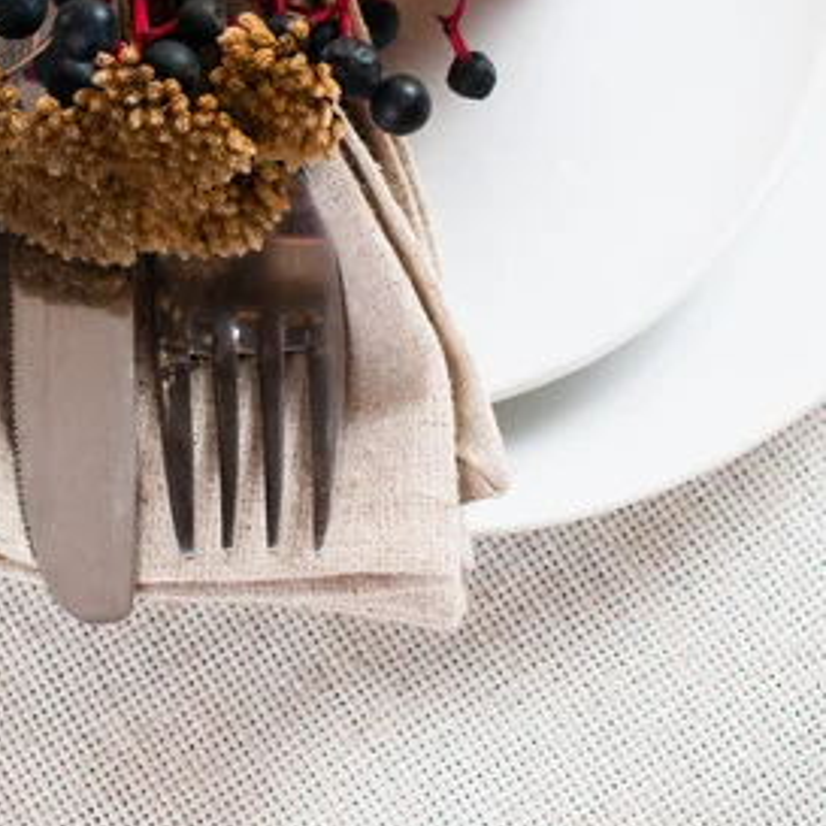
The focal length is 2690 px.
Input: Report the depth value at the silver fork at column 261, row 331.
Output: 49.7 centimeters.
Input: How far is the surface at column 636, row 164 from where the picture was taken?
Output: 52.8 centimeters.
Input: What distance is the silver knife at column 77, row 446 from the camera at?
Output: 48.8 centimeters.
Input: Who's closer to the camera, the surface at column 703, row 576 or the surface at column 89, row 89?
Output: The surface at column 89, row 89.
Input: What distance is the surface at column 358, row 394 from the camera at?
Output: 49.9 centimeters.
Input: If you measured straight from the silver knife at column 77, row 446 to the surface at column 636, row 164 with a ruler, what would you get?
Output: 12.6 centimeters.
